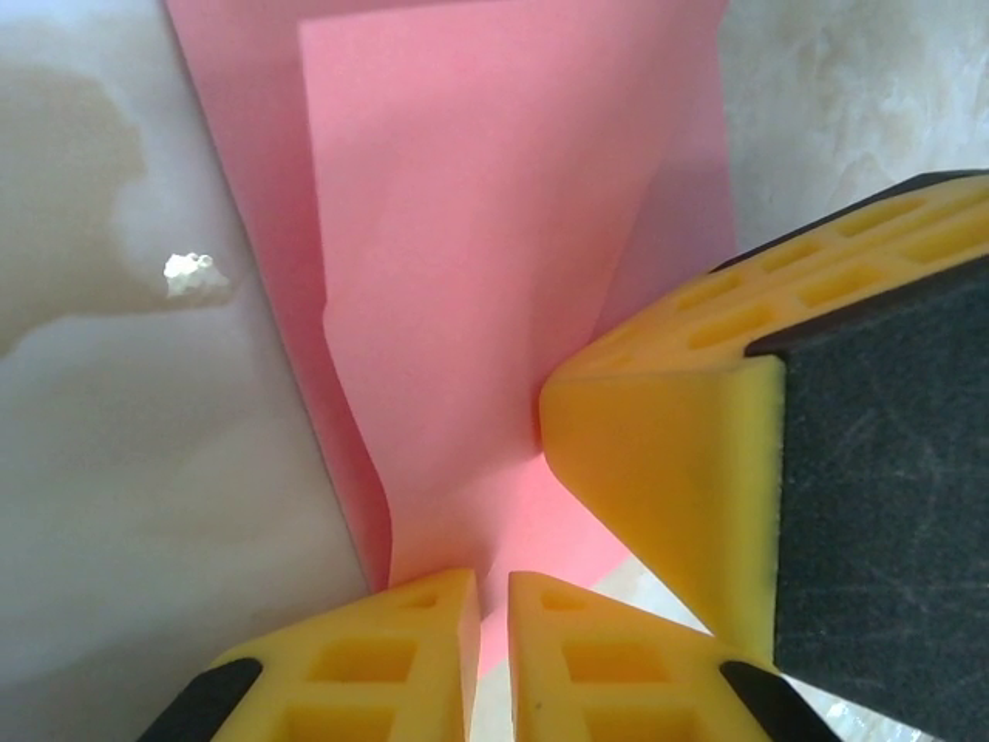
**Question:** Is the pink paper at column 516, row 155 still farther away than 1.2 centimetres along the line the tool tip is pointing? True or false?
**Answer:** True.

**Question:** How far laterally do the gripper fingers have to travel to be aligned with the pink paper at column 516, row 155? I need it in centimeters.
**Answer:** Right: 0.4 centimetres.

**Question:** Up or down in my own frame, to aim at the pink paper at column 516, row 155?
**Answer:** Up.

